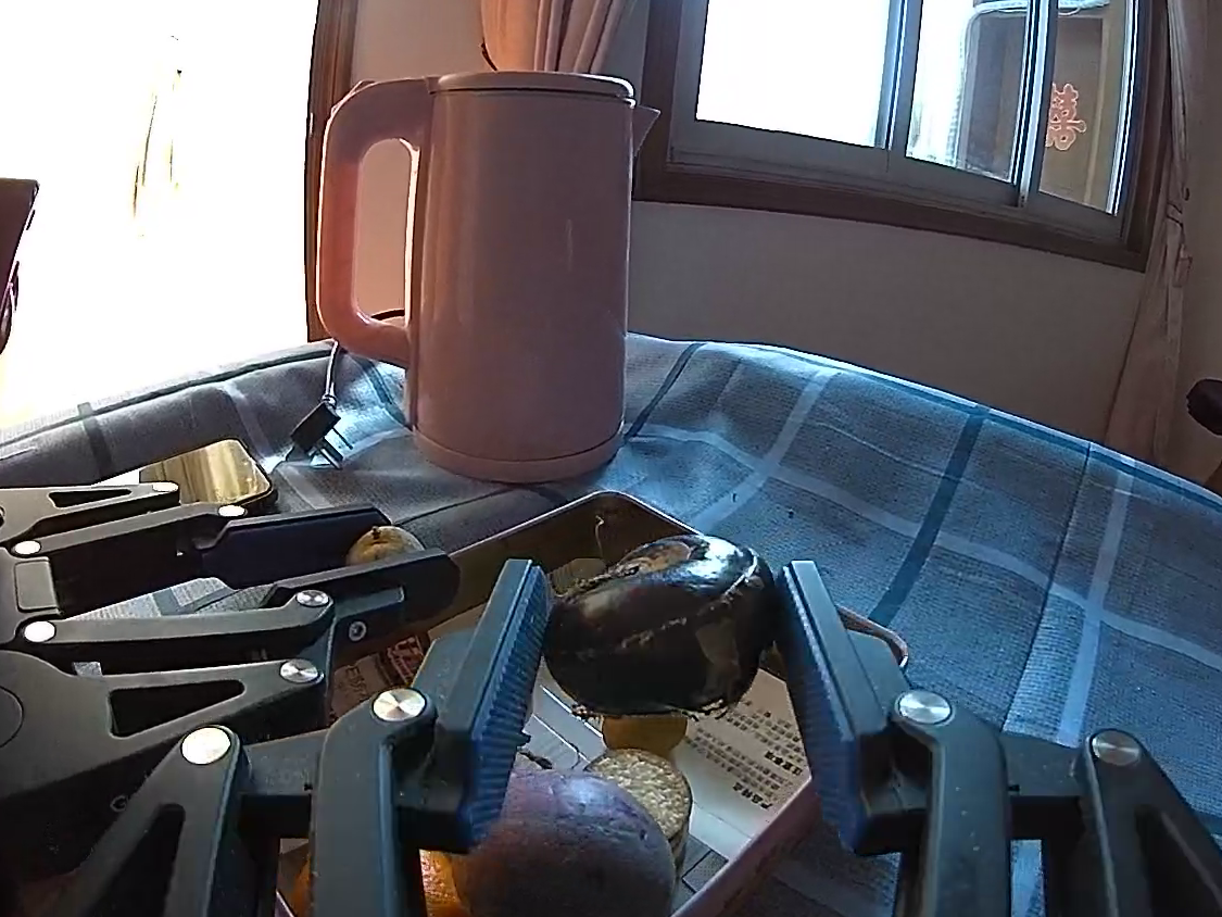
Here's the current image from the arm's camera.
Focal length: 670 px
Prompt: gripper aperture needed for the dark purple fruit @ 675,630, in centimeters? Roughly is fine. Answer in JSON.
Response: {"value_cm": 4}

Prompt: Estimate the distance between the camera and the dark purple fruit @ 675,630. In centimeters, please. Roughly is fine. Answer in JSON.
Response: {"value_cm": 10}

